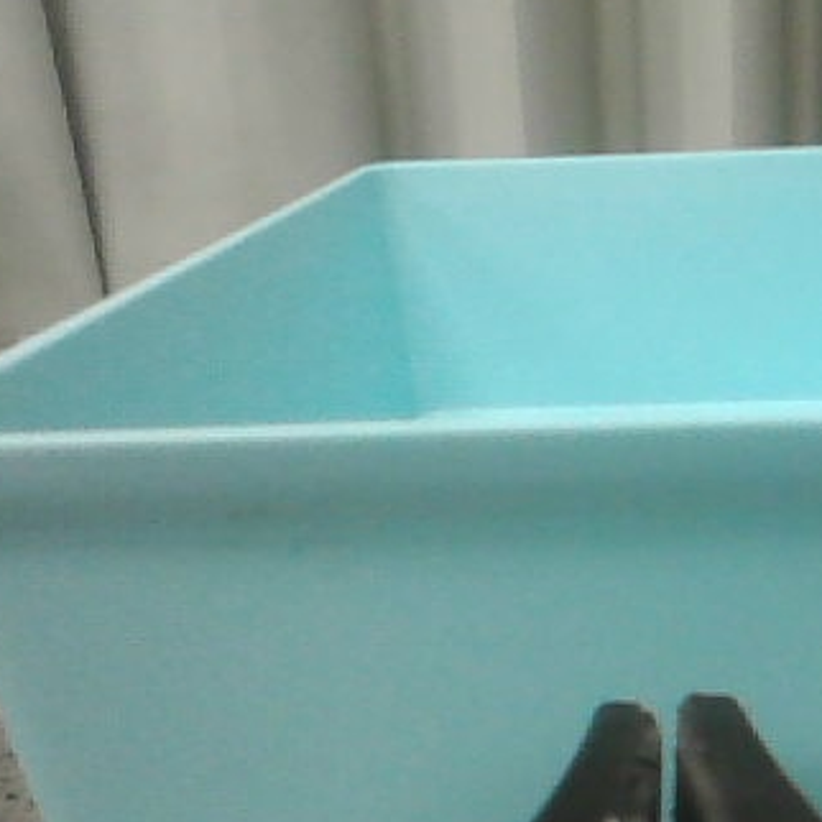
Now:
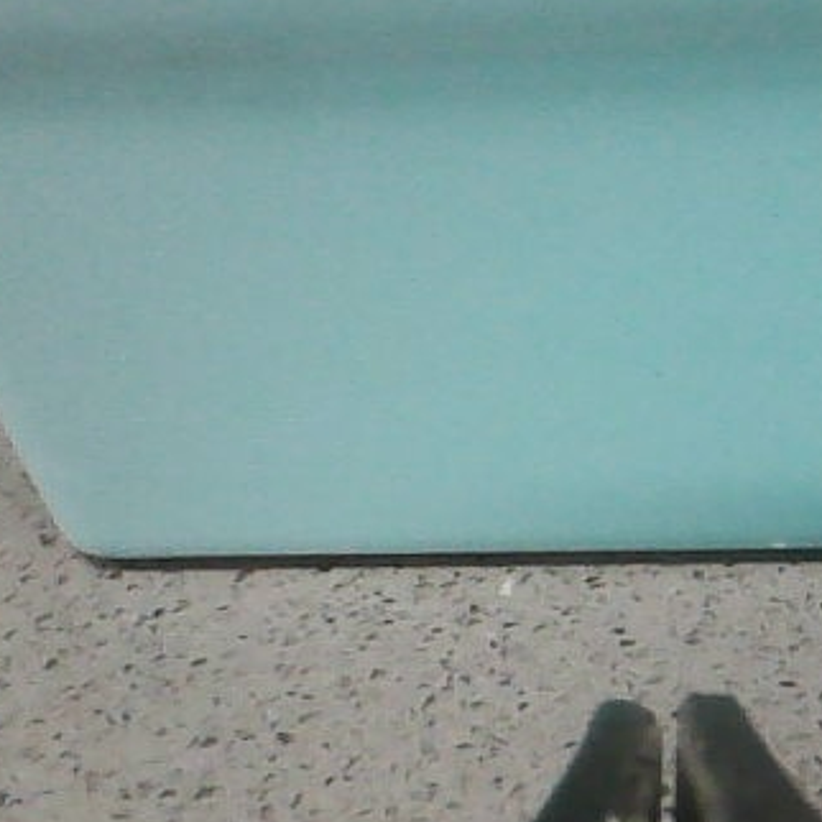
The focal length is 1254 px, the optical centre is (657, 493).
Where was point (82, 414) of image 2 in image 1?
[113, 803]
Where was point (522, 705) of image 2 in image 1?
out of view
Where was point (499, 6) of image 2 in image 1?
[510, 478]
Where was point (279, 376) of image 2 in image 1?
[298, 769]
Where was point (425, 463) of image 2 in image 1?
out of view
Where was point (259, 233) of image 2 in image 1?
[291, 650]
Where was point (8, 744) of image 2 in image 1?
out of view
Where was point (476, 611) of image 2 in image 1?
out of view
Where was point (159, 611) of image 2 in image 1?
out of view
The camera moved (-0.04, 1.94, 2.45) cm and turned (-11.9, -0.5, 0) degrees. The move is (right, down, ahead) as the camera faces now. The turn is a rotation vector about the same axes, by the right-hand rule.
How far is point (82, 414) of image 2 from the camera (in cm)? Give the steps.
In image 1: (113, 803)
Lens distortion: small
Without the rotation = (113, 803) rotated by (11.9, 0.5, 0) degrees = (141, 536)
Parallax in y = 536 - 414 = 122 px
Pixels from centre = 536 - 493 = 43 px
Depth = (focal length × move down - pixels from centre × move ahead) / parallax = (1254 × 1.94 - 43 × 2.45) / 122 = (2432.76 - 105.35) / 122 = 2327.41 / 122 = 19.1 cm
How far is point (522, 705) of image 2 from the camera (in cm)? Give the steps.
In image 1: out of view, so can't triangulate
Depth ≈ 19.4 cm
